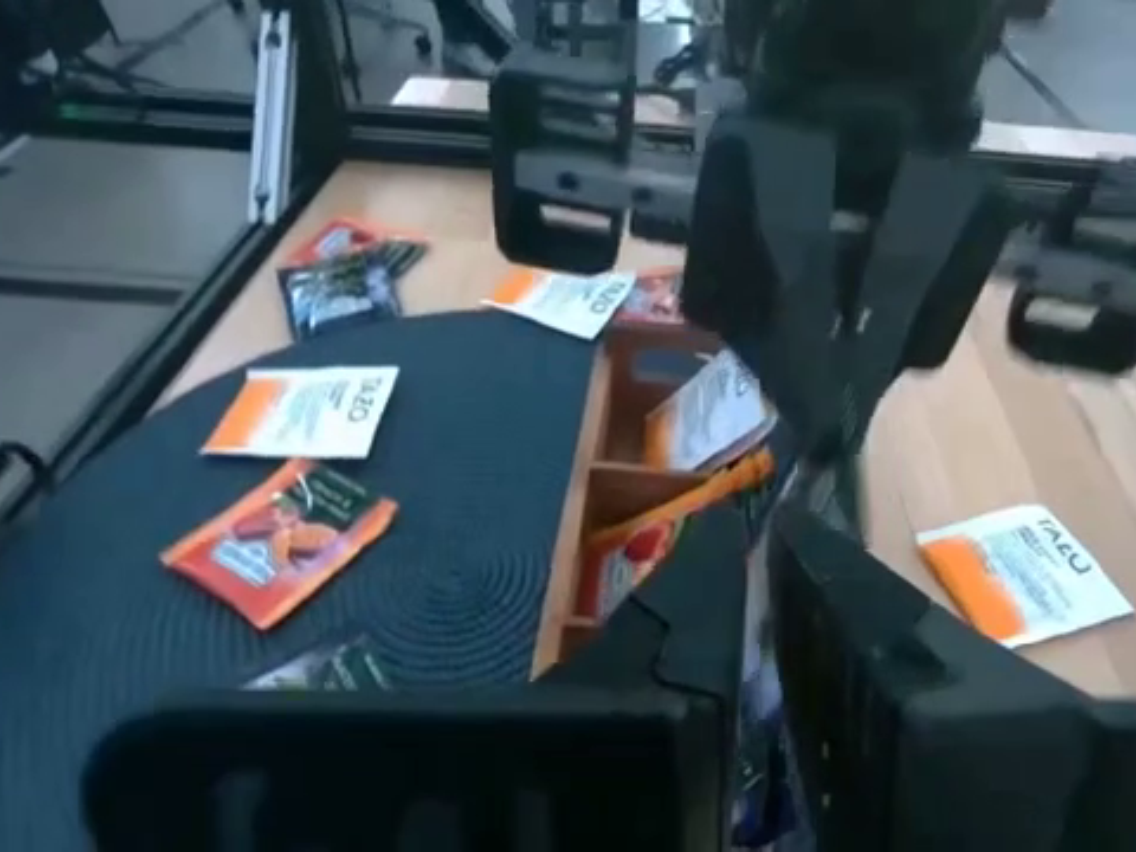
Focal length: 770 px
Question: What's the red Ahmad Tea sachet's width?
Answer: 7.3cm

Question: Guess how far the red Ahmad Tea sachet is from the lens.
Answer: 33.4cm

